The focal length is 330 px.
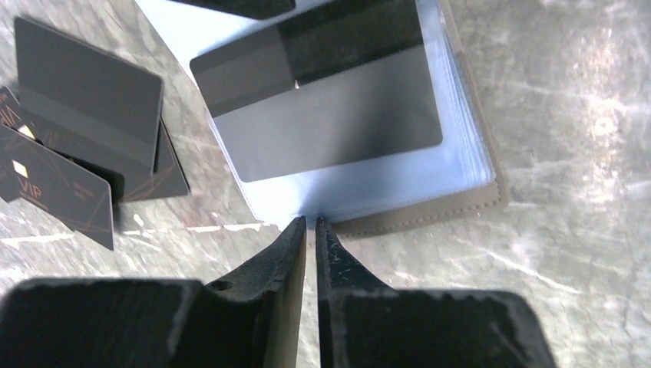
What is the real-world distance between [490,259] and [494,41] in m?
0.085

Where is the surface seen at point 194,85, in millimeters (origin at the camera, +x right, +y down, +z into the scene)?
(-58, -45, 148)

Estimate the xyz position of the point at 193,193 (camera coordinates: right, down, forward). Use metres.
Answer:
(-0.070, 0.004, 0.178)

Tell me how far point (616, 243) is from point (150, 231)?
230mm

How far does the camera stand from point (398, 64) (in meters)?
0.106

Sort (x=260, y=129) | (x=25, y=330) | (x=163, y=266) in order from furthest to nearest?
1. (x=163, y=266)
2. (x=260, y=129)
3. (x=25, y=330)

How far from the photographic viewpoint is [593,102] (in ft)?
0.337

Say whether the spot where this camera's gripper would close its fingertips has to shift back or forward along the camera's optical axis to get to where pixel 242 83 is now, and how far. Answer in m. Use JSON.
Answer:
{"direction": "back", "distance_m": 0.024}

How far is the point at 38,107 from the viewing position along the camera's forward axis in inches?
7.11

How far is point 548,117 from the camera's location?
0.108 m

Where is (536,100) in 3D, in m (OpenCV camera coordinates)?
(0.069, -0.028, 0.107)

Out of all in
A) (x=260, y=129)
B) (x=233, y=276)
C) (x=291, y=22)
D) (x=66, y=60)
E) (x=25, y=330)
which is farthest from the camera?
(x=66, y=60)

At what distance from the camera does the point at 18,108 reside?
0.608 feet

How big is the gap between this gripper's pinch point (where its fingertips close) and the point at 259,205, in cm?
2.5

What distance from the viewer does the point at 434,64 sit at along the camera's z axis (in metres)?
0.104

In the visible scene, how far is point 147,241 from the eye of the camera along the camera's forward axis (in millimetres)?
210

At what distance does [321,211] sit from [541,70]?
0.307 feet

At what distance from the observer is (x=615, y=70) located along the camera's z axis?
0.098 m

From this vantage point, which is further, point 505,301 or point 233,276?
point 233,276

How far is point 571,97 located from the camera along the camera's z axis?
104 mm

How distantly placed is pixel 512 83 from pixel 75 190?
0.230 m

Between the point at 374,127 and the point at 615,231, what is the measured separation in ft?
0.307

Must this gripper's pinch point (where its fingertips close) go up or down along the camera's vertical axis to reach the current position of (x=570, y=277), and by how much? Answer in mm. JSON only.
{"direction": "down", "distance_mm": 19}

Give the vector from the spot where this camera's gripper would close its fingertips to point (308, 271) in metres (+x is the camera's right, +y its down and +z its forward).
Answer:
(-0.003, 0.027, 0.024)

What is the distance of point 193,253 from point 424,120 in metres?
0.156

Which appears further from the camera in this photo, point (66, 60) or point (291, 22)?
point (66, 60)
